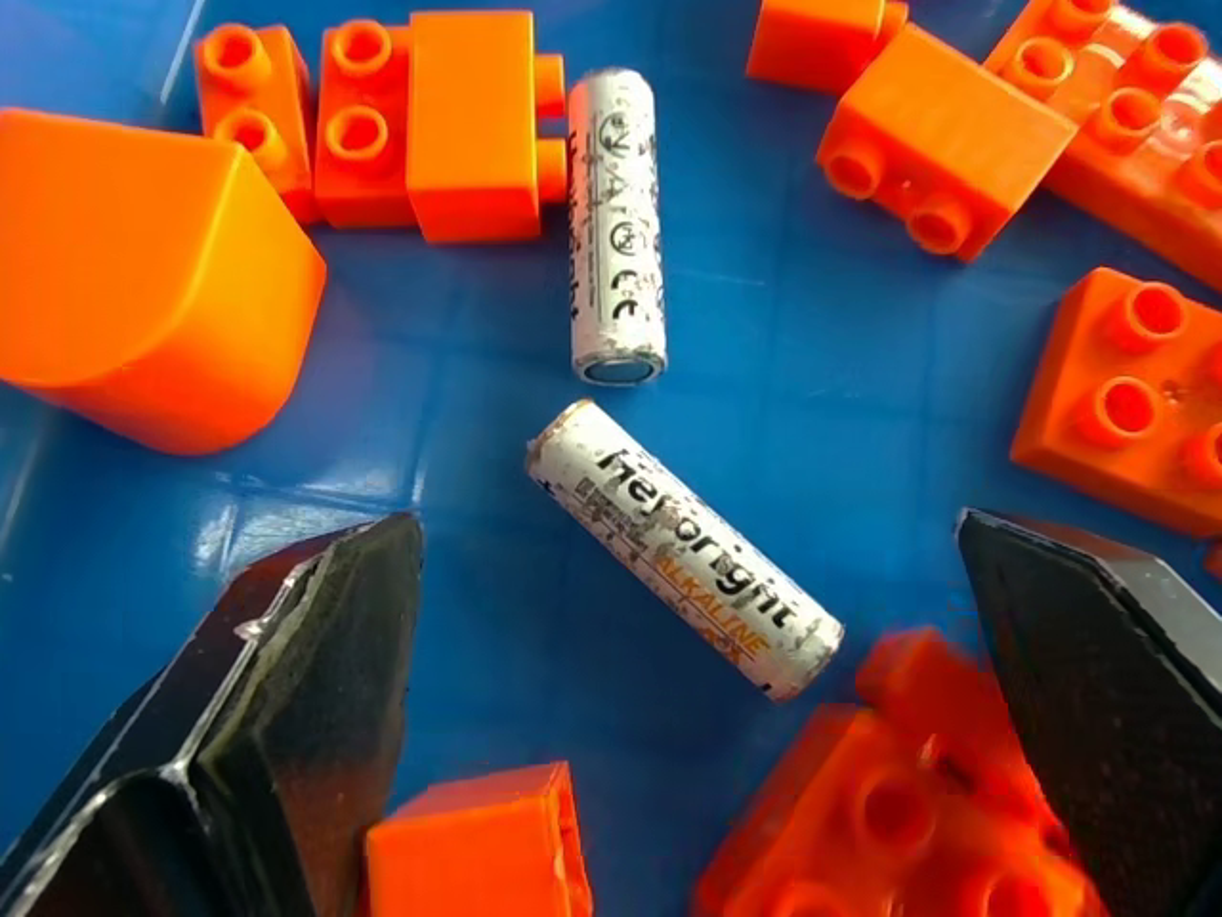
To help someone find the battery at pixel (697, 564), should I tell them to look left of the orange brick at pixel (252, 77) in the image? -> no
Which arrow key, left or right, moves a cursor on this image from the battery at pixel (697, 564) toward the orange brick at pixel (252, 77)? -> left
